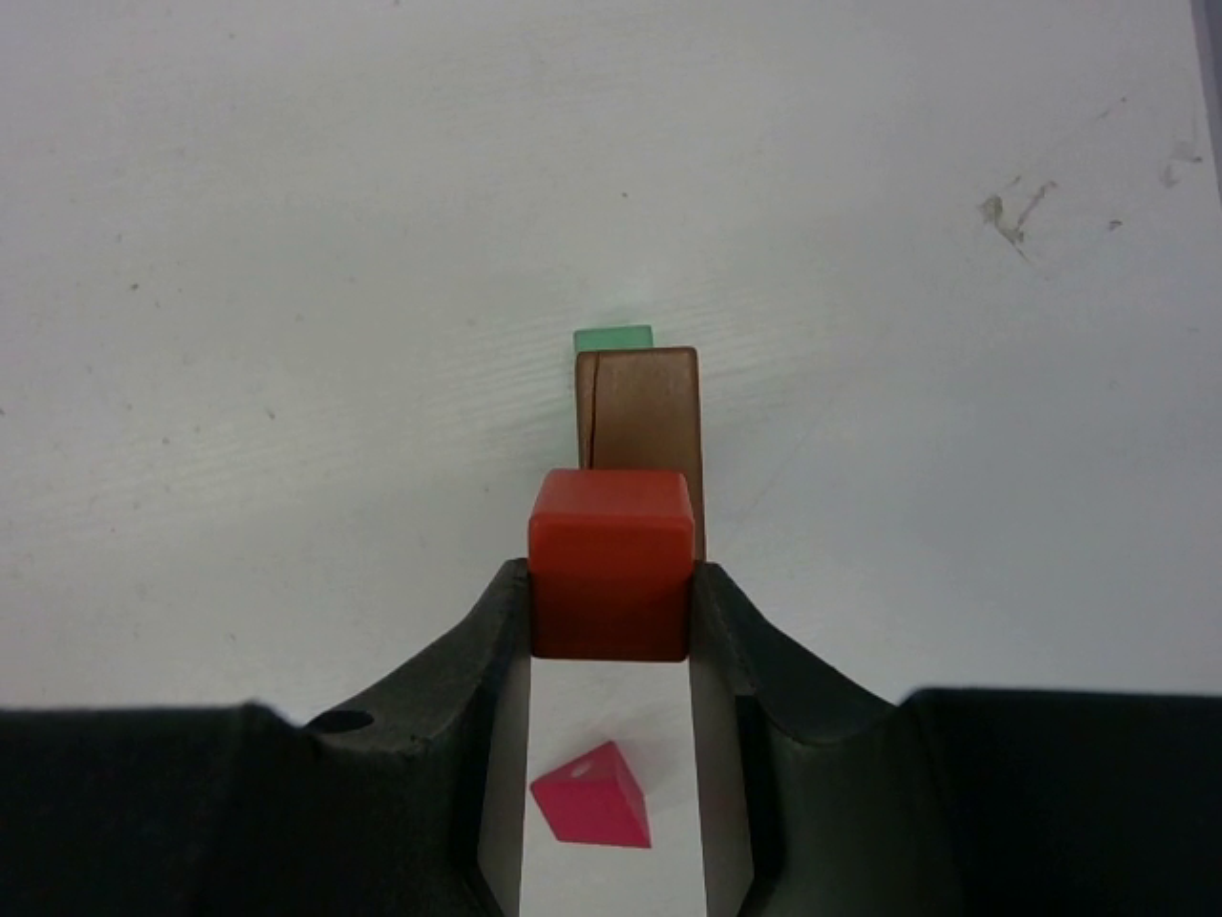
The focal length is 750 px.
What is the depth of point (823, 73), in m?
0.309
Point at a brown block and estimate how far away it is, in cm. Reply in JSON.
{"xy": [648, 409], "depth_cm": 17.7}
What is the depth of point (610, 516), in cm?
13.3
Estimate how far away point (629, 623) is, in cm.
13.7
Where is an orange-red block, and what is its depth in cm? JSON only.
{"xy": [611, 562], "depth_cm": 13.3}
